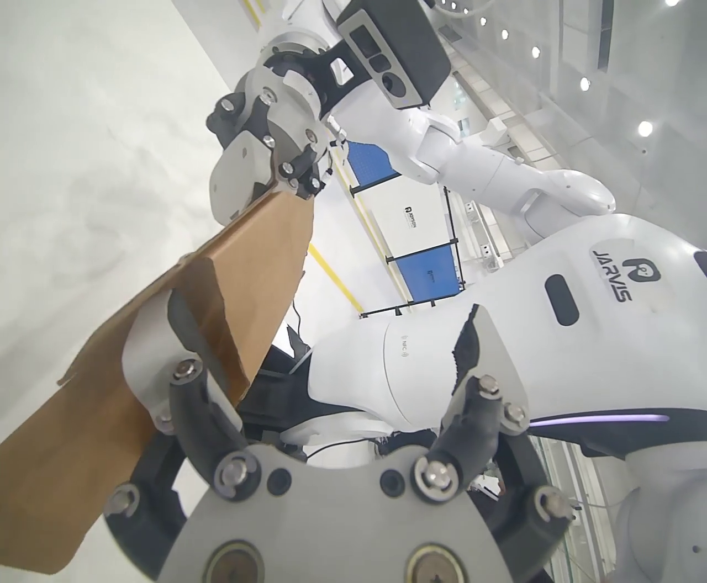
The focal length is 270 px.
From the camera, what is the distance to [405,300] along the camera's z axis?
4.681 metres

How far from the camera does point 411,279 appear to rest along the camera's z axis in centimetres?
446.7

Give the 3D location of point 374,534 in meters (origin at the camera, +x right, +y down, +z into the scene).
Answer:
(0.007, 0.045, 0.048)

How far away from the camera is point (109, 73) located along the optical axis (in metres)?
0.302

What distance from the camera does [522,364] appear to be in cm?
31.0

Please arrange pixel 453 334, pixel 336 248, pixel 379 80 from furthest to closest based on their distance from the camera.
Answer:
pixel 336 248 → pixel 453 334 → pixel 379 80

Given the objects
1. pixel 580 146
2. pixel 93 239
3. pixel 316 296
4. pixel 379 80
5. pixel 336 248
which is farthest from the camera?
pixel 580 146

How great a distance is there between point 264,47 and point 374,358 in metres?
0.429

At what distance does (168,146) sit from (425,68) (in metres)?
0.385

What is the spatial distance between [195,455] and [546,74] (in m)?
7.423

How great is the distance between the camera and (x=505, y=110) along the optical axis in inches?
212.50

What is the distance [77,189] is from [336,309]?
2.089 m

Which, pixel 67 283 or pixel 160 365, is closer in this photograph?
pixel 160 365

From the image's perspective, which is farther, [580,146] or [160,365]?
[580,146]

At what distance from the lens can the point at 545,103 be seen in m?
4.924

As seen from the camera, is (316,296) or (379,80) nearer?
(379,80)

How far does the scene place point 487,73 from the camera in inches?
221.06

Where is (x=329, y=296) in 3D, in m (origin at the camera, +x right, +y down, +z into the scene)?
(-0.072, -0.005, 2.247)

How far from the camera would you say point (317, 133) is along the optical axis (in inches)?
8.10

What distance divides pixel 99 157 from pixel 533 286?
0.546 metres

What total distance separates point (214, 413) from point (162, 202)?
0.379 meters

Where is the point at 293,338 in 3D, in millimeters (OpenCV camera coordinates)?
(-169, 158, 1012)

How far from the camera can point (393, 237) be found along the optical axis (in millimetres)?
4153
